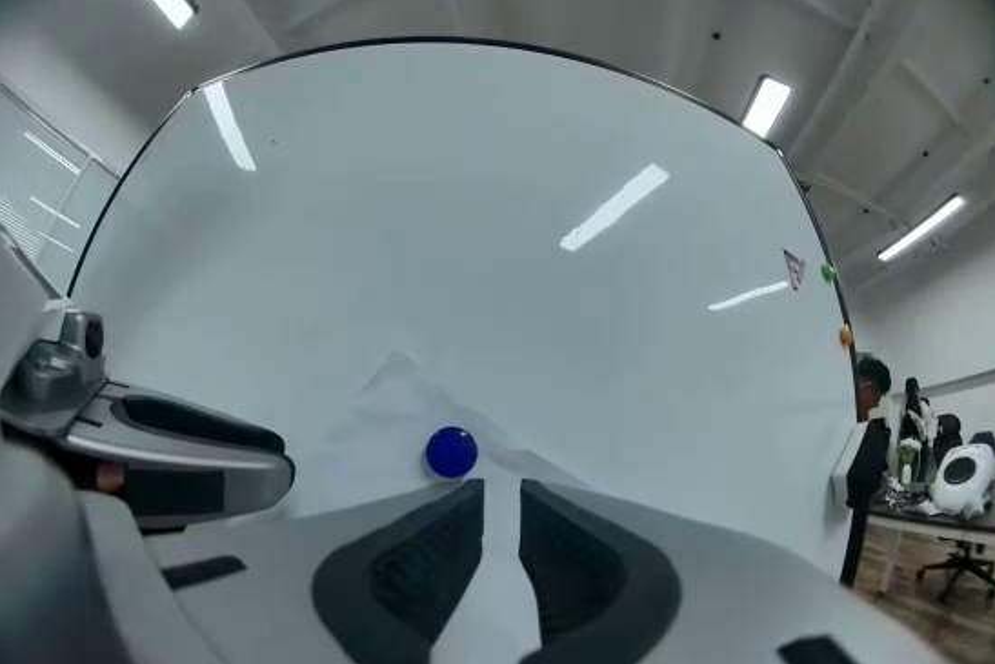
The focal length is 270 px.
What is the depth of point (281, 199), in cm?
20.1
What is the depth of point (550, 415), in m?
0.17
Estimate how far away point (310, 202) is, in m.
0.20
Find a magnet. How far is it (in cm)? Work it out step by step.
Location: (452, 453)
Edges: (422, 453), (477, 453)
Span in pixels = 477 − 422 = 55 px
Real span ≈ 3.2 cm
Distance = focal length × real span / span in pixels = 270 × 3.2 / 55 = 15.7 cm
